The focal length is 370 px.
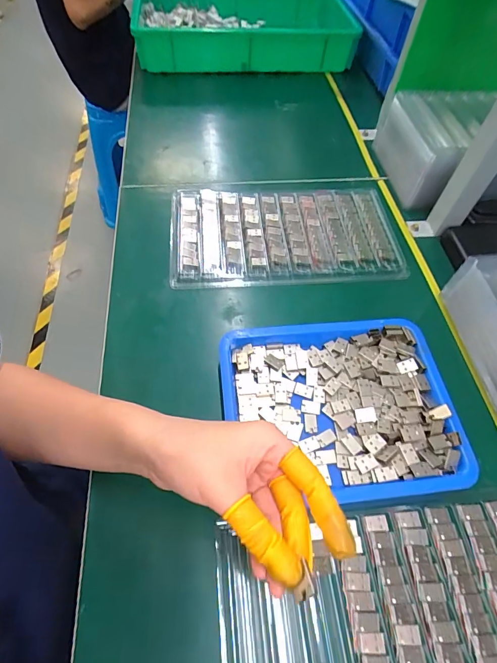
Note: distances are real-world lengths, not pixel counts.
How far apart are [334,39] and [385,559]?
0.825 meters

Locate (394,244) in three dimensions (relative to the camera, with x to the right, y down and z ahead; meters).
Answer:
(0.192, -0.115, 0.481)

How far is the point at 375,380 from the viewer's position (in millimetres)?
371

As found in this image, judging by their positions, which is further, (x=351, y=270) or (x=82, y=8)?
(x=82, y=8)

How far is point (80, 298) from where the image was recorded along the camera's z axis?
1.415m

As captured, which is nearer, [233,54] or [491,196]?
[491,196]

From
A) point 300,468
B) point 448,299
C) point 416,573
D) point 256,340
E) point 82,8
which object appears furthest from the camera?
point 82,8

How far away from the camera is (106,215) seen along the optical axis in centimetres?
159.1

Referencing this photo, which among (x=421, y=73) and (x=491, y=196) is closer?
(x=491, y=196)

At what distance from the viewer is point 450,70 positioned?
0.544m

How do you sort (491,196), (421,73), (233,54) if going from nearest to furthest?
(491,196) → (421,73) → (233,54)

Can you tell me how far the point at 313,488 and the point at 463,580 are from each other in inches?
6.85

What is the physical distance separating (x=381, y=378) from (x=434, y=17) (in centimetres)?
48.2

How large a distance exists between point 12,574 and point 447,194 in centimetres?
57.3

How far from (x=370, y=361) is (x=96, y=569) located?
305 millimetres

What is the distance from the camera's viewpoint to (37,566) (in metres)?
0.250

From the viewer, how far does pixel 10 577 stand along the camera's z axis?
0.217 meters

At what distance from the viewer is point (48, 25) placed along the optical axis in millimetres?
1077

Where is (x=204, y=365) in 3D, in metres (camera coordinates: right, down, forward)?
(-0.047, 0.036, 0.391)

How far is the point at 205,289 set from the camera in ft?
1.446

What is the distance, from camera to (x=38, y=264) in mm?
1703

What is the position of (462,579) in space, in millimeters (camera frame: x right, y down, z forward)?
(169, 196, 288)

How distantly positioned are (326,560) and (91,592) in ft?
0.599
